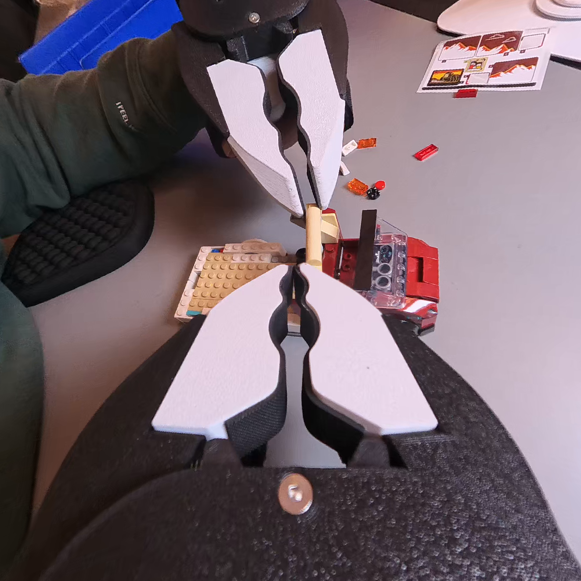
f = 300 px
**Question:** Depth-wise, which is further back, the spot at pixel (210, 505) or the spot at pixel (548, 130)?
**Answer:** the spot at pixel (548, 130)

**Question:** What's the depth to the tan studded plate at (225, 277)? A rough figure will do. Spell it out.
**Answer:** twenty-three centimetres

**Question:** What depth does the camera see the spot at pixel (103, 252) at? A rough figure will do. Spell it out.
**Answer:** twenty-nine centimetres

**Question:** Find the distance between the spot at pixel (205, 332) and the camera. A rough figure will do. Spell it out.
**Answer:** nine centimetres

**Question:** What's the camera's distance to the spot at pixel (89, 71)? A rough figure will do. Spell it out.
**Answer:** twenty-eight centimetres

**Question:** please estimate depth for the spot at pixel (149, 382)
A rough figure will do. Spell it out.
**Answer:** seven centimetres

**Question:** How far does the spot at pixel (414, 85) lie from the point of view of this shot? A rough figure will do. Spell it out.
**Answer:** twenty-nine centimetres

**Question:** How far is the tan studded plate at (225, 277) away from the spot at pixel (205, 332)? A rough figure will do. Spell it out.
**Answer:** fourteen centimetres

